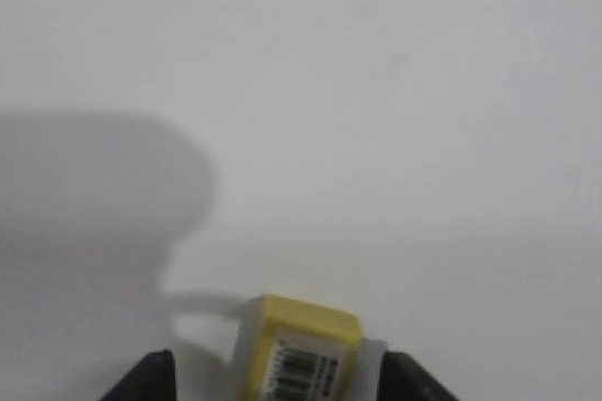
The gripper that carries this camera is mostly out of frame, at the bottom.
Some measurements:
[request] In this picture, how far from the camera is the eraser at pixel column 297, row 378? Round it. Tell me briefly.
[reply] 4 inches from the camera.
